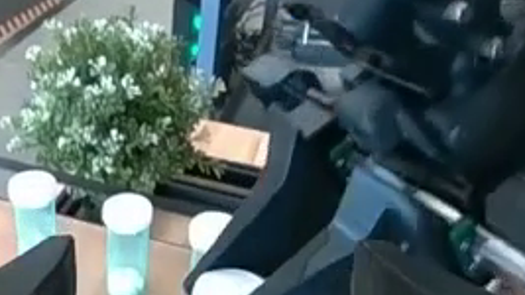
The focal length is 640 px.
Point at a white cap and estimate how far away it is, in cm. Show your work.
Location: (128, 209)
Opposite edges: (103, 214), (152, 214)
Apparent span = 152 - 103 = 49 px
Real span: about 2.7 cm
Depth = focal length * real span / apparent span = 640 * 2.7 / 49 = 35.3 cm
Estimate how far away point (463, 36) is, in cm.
18.6
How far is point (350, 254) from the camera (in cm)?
20.0
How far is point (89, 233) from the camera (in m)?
0.42
